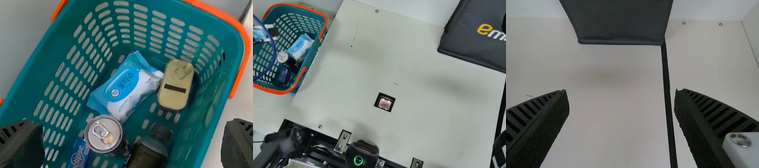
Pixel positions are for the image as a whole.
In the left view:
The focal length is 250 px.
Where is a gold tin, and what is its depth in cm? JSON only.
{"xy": [175, 86], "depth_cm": 47.9}
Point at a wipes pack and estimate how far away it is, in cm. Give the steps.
Location: (125, 86)
Edges: (110, 75), (139, 103)
Size in the image = sqrt((139 - 110)^2 + (103 - 75)^2) = 40 px
Real size: about 7.6 cm
Depth = focal length * real size / size in the image = 250 * 7.6 / 40 = 47.5 cm
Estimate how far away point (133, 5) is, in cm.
42.1
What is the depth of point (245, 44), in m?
0.34
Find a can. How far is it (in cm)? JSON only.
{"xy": [106, 135], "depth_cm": 34.9}
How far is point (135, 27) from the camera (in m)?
0.47
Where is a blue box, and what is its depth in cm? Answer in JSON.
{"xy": [78, 158], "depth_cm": 46.5}
